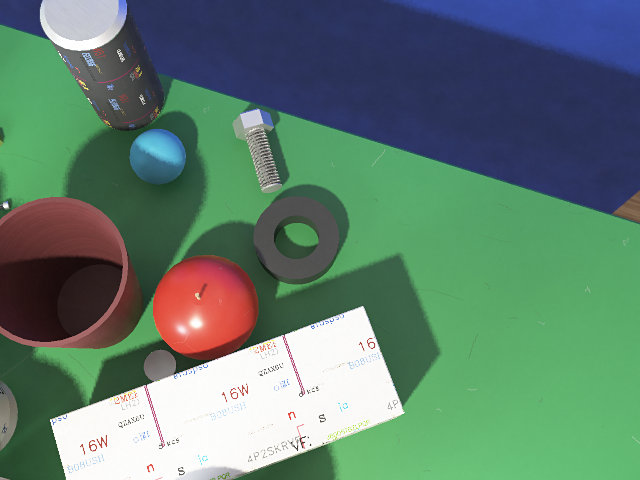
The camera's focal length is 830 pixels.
Camera distance of the box at (x=237, y=409)? Roughly is fine.
500 mm
Estimate how far from the lens the can at (x=106, y=59) is. Roughly is fine.
513 mm
What is the distance between the can at (x=106, y=59) and the coin at (x=159, y=365), measured point to point? Roughly is fine.
210 mm
does the coin at (x=159, y=365) exceed 1000 mm in distance from the camera
Yes or no?
no
Estimate how far from the lens the bolt at (x=259, y=146) is. Roughly is fine.
598 mm
